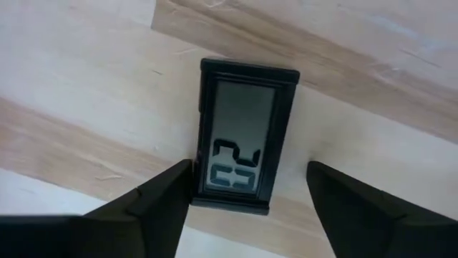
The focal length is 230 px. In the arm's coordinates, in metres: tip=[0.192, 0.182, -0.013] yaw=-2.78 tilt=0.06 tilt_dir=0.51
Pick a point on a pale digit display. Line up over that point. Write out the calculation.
Pale digit display: pixel (245, 136)
Going straight down, the gripper lands at: (251, 169)
Offset right in the picture ~ -0.002 m
Offset up in the picture ~ 0.019 m
Picture right, in the arm's axes = (cos(yaw), sin(yaw)) = (cos(-2.78), sin(-2.78)) = (-0.935, -0.354)
Picture up, in the arm's axes = (-sin(yaw), cos(yaw)) = (0.354, -0.935)
Move = offset right * picture right + offset up * picture up = -0.002 * (-0.935, -0.354) + 0.019 * (0.354, -0.935) = (0.009, -0.017) m
Target = tip + move = (0.192, 0.182) + (0.009, -0.017) = (0.201, 0.165) m
Length of the move = sqrt(0.009**2 + (-0.017)**2) = 0.019 m
Lined up before the move (within 0.02 m)? 0.019 < 0.02, so yes
